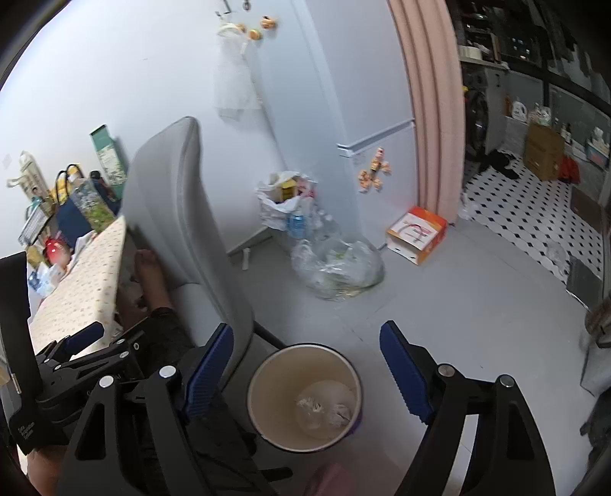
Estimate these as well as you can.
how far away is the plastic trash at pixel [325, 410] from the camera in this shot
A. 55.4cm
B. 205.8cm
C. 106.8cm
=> A
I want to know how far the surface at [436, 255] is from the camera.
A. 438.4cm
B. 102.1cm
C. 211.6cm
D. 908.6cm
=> B
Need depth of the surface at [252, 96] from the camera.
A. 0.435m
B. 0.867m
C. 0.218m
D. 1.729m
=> B
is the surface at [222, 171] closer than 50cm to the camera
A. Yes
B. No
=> B
